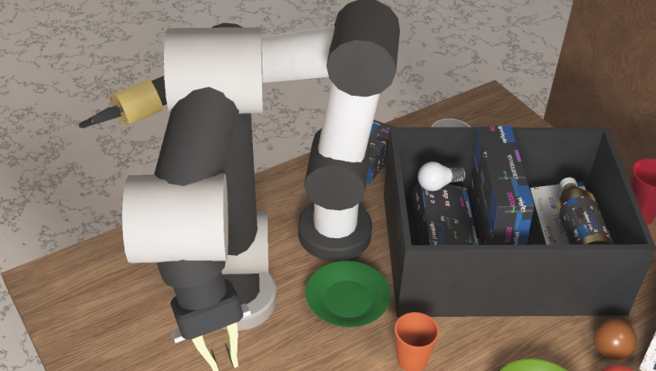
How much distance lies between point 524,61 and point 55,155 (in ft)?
5.99

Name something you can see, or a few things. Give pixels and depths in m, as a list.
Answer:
- box (444, 216): 1.525 m
- bottle (581, 216): 1.483 m

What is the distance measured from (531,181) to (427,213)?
0.943ft

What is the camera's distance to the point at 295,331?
1.48 m

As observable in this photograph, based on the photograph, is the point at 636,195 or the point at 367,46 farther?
the point at 636,195

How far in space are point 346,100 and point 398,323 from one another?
361 mm

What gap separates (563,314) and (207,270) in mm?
755

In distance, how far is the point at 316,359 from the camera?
56.53 inches

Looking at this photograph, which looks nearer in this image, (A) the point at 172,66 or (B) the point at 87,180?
(A) the point at 172,66

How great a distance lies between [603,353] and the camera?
1430mm

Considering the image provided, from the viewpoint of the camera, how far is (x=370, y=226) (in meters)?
1.61

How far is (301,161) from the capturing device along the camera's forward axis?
1.78 metres

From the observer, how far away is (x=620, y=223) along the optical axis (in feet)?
5.02

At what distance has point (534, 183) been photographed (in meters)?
1.70

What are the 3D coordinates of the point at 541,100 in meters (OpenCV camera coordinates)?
(0.808, -0.320, 3.337)

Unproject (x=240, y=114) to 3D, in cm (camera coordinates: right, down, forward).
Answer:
(-10.6, -8.6, 106.5)

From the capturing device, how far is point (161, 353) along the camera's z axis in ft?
4.71

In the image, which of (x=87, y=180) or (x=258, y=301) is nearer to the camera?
(x=258, y=301)
